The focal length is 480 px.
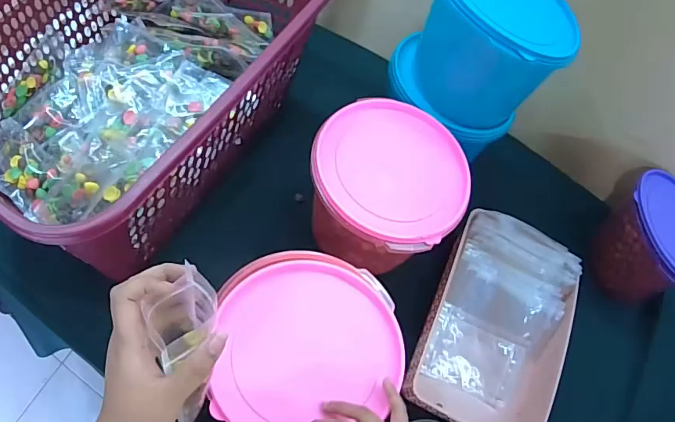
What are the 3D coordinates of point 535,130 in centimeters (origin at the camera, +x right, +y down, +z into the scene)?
(43.4, -17.8, 97.1)

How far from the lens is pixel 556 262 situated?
72.6cm

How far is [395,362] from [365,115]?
0.32m

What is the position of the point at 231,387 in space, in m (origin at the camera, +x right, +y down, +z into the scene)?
(-0.101, 0.175, 0.445)

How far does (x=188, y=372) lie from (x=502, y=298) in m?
0.55

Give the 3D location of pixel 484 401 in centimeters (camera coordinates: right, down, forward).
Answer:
(24.0, 28.3, 68.2)

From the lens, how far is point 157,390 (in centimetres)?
29.0

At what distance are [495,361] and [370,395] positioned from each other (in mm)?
325

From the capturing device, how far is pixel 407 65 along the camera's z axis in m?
0.71

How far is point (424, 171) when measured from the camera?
0.62m

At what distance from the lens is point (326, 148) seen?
2.003ft

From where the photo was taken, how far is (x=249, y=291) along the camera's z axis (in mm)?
489

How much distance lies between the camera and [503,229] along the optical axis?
72.8cm

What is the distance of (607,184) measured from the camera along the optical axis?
93.5 cm

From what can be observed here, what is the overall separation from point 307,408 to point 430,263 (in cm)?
41.8

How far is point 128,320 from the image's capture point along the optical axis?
11.61 inches
